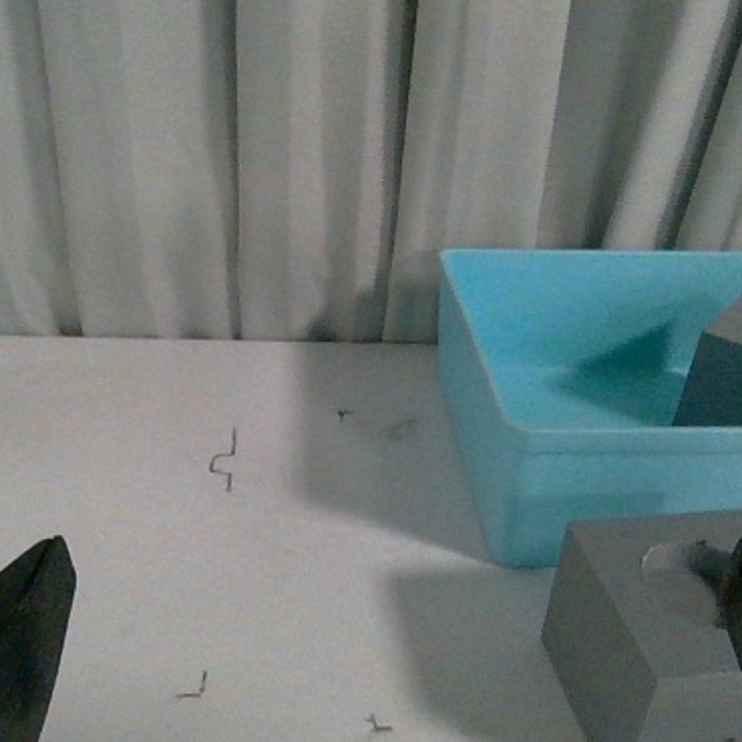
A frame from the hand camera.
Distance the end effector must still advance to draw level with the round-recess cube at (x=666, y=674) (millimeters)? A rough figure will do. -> 125 millimetres
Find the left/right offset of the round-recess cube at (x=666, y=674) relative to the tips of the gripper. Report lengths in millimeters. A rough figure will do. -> right by 125 millimetres
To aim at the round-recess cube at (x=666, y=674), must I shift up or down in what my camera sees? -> down
